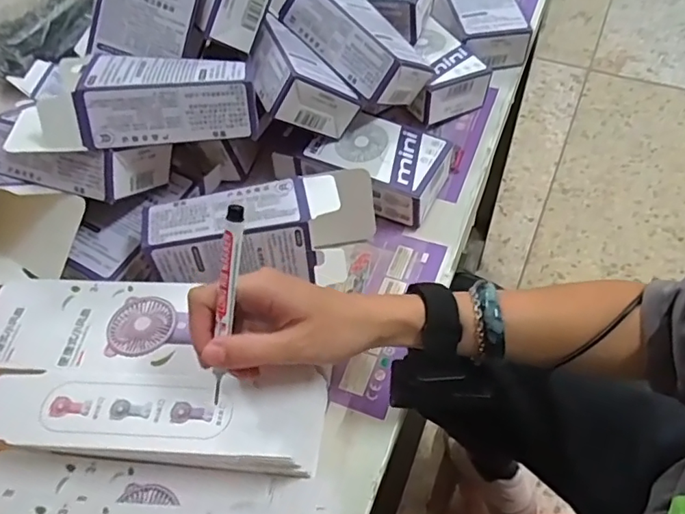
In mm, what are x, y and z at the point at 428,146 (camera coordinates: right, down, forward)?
(82, -104, 504)

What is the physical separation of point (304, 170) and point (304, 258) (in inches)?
4.16

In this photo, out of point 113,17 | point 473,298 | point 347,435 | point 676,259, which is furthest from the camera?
point 676,259

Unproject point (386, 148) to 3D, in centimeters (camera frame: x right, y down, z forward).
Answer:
(4.3, -10.2, 50.6)

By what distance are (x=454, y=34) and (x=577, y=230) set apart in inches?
34.55

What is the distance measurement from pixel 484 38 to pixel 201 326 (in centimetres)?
45.3

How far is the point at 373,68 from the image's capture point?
18.89 inches

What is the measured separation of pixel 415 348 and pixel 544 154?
4.095 feet

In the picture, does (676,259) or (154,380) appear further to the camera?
(676,259)

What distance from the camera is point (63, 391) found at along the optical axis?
0.377 metres

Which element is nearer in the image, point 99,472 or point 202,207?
point 99,472

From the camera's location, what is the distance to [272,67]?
0.480 meters

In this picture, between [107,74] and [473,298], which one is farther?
[107,74]

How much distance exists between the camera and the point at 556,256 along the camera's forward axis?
128.9 cm

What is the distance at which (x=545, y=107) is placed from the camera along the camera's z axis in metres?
1.561

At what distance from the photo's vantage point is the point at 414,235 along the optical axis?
0.508 m

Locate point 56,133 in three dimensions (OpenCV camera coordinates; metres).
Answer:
(-0.223, -0.096, 0.425)

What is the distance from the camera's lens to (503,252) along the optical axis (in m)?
1.288

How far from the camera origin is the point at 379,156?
0.501 m

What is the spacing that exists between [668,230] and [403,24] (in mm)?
1054

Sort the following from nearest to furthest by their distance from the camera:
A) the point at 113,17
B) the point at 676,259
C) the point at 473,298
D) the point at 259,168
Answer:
the point at 473,298 < the point at 113,17 < the point at 259,168 < the point at 676,259

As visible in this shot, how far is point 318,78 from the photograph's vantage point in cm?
47.1

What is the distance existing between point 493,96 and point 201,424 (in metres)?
0.457
